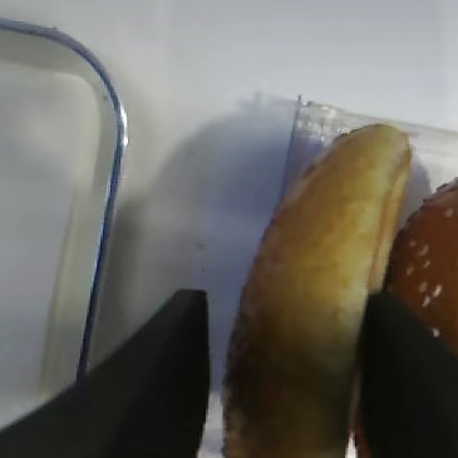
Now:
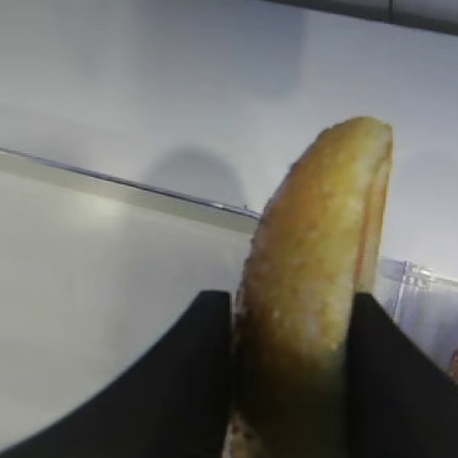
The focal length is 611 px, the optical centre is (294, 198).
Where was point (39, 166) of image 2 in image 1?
out of view
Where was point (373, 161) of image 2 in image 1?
moved
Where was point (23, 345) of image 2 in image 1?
out of view
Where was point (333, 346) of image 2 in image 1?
moved
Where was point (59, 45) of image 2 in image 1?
out of view
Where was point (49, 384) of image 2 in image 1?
out of view
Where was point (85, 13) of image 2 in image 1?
out of view
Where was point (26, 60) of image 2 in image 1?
out of view
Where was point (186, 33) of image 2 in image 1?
out of view
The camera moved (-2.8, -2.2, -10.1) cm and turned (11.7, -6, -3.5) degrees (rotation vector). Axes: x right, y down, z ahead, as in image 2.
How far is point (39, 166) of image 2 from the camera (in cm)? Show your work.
Match in image 1: out of view, so can't triangulate
Estimated depth ~ 32.6 cm
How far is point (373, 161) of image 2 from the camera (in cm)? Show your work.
Match in image 1: it moved, so can't triangulate
Estimated depth ~ 12.2 cm
